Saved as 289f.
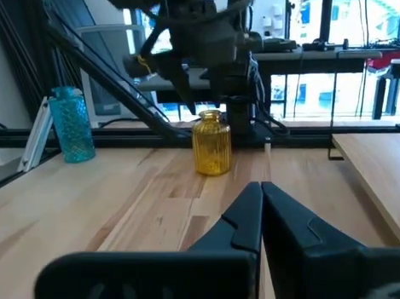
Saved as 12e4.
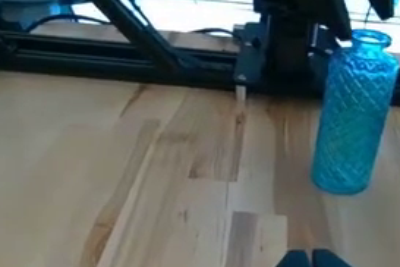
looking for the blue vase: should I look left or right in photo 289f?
left
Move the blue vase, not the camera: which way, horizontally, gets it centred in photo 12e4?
left
